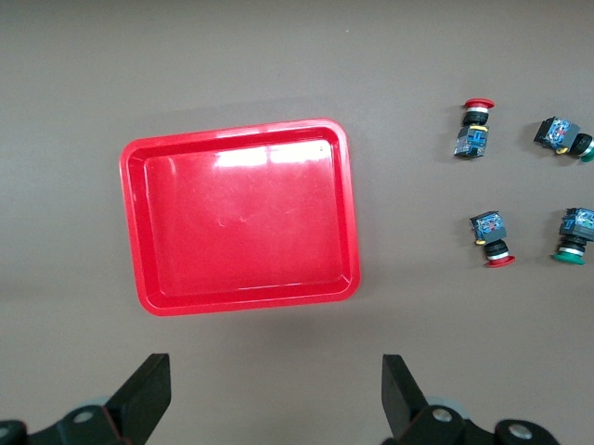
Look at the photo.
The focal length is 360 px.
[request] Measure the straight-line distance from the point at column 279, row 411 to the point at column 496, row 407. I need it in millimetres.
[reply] Best guess: 343 mm.
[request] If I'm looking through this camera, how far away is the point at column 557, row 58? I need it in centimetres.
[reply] 51.2 cm or so.
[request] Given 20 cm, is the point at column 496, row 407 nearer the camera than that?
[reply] no
